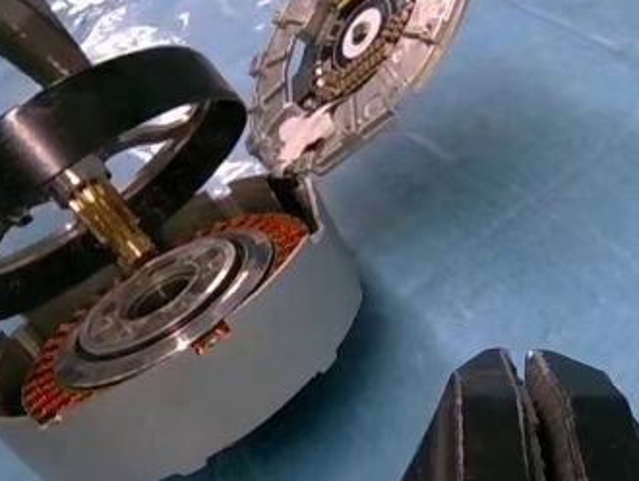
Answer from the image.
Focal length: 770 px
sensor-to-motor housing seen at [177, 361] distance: 157 millimeters
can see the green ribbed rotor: false
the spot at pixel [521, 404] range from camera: 78 millimeters
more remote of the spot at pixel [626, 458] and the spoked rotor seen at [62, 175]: the spoked rotor seen at [62, 175]
